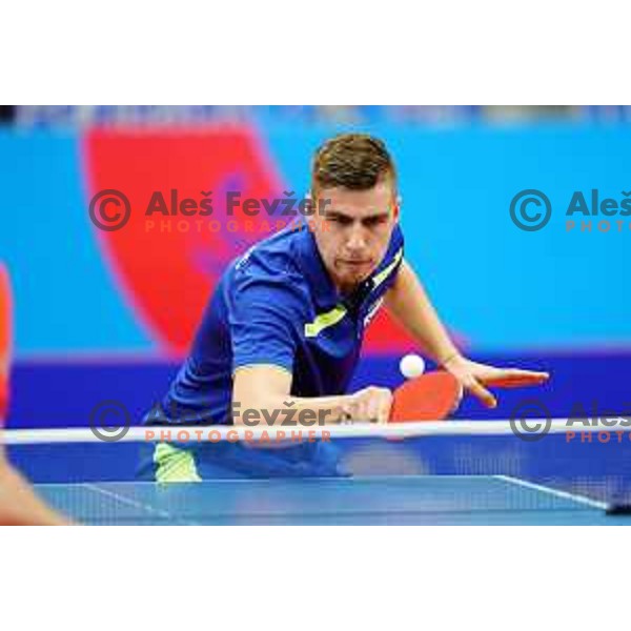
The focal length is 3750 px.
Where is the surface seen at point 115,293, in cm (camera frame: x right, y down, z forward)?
(-70, -8, 1313)

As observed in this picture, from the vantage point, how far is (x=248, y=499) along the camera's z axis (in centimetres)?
1305

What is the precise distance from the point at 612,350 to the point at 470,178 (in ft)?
2.64

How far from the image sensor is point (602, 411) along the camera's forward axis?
13398 millimetres

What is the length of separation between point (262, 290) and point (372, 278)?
51 cm

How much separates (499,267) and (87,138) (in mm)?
1530

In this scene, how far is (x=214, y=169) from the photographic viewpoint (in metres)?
13.1

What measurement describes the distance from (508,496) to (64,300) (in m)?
1.76

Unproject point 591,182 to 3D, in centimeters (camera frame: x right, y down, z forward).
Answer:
(97, -47, 1323)

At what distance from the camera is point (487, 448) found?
44.5 feet

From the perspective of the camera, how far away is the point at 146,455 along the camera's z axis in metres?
13.3

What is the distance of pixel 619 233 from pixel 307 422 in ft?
4.44

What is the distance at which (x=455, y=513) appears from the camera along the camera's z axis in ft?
43.4

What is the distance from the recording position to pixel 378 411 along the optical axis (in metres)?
12.6

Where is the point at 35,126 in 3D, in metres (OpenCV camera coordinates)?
(-0.96, -0.65, 12.89)

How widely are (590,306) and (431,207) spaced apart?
677 millimetres

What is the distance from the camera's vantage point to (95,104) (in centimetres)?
1292

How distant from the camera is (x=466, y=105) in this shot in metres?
13.1
